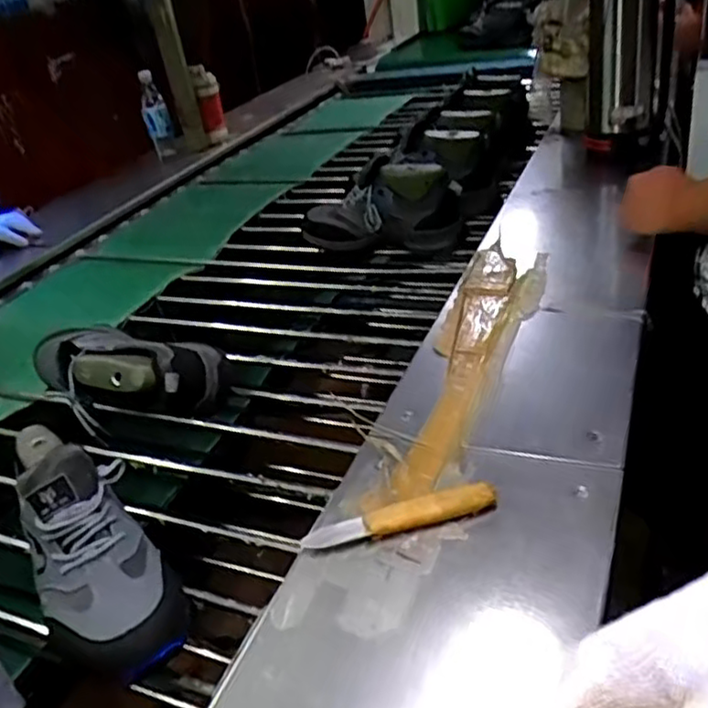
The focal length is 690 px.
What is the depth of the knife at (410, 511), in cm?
57.5
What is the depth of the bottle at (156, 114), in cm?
176.3
